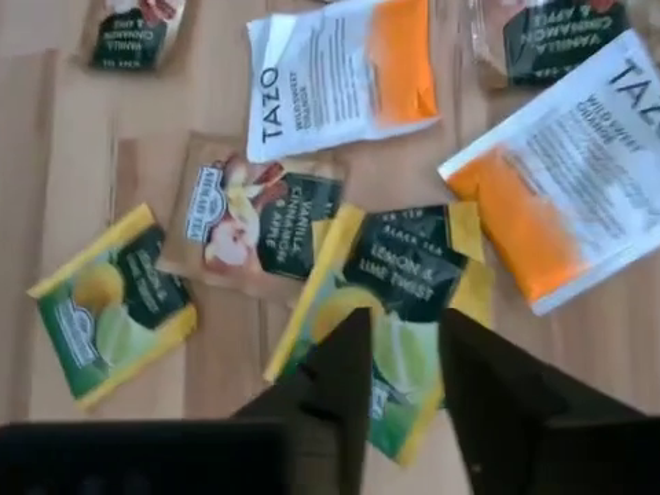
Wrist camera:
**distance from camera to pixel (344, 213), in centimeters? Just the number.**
17.7

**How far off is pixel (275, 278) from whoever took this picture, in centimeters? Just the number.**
18.8

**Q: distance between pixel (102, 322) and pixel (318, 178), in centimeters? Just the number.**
12.1

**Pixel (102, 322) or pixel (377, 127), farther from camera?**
pixel (102, 322)

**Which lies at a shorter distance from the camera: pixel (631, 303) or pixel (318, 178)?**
pixel (631, 303)

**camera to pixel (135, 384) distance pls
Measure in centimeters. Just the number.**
20.7

